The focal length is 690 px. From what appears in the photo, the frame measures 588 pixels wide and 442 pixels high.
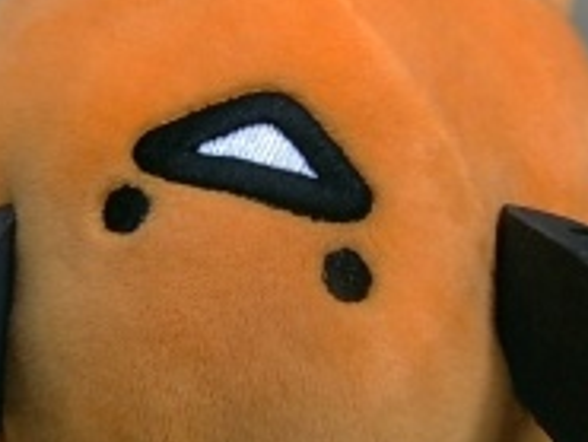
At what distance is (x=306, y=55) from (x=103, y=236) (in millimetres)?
33

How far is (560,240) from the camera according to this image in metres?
0.084

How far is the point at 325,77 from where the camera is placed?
84 mm

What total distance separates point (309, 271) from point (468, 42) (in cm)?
4.2

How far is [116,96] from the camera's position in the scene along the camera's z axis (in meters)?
0.081

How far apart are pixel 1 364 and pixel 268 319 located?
1.33 inches

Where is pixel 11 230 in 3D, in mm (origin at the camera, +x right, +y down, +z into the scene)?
(-34, 1, 80)

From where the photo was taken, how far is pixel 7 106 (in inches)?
3.40

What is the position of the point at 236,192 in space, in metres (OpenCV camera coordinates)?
(-0.007, -0.003, 0.077)

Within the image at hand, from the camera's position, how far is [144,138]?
0.263ft

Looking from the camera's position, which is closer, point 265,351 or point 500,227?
point 265,351

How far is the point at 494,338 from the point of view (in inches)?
3.47

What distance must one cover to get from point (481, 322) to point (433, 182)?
0.017 metres

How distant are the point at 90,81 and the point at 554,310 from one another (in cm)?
6.1

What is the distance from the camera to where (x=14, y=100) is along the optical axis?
3.39 inches

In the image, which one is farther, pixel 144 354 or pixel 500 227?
pixel 500 227

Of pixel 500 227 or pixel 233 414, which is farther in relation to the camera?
pixel 500 227

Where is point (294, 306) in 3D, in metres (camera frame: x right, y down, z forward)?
(0.000, 0.009, 0.073)

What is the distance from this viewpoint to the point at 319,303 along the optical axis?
7.4cm

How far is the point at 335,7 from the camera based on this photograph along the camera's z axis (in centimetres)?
8.7
